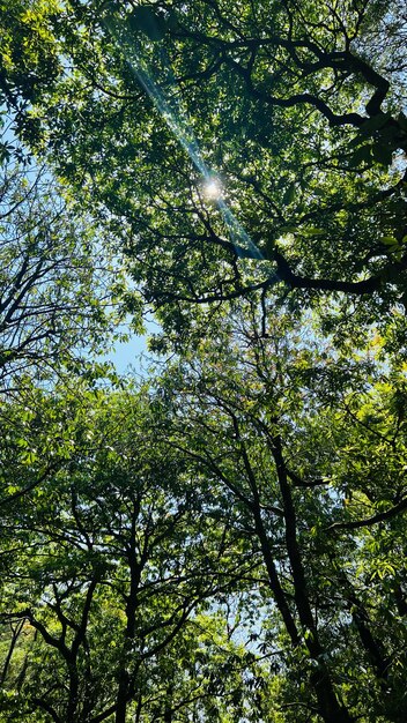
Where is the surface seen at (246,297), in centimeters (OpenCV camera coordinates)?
(94, -139, 1009)

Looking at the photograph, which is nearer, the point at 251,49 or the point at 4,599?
the point at 251,49

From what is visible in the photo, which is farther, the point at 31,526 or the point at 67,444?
the point at 31,526

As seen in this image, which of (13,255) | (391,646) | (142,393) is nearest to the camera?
(391,646)

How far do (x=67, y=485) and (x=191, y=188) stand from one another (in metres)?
6.99

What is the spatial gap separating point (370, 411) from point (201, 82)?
5.89m

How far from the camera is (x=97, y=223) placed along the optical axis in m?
8.69

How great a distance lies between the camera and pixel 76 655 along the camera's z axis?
517 inches

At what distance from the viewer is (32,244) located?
9.33 metres

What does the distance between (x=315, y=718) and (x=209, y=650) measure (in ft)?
11.3

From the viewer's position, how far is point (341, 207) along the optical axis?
225 inches

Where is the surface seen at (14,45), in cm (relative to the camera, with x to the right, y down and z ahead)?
(-272, -455, 670)

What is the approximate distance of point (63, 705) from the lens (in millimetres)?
12453

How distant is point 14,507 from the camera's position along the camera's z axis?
9688 mm

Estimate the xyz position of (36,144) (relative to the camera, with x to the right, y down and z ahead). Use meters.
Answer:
(-2.54, -3.30, 7.09)

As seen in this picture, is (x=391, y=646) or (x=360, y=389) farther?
(x=360, y=389)

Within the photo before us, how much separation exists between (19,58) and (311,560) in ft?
31.8

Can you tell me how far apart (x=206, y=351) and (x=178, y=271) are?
2.64 meters

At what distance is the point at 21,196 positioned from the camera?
29.0 feet

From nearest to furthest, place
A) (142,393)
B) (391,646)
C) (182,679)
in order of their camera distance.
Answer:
1. (391,646)
2. (142,393)
3. (182,679)

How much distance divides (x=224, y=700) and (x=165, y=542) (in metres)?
4.67

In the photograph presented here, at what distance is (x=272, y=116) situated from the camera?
7492mm

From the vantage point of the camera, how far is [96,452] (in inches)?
369
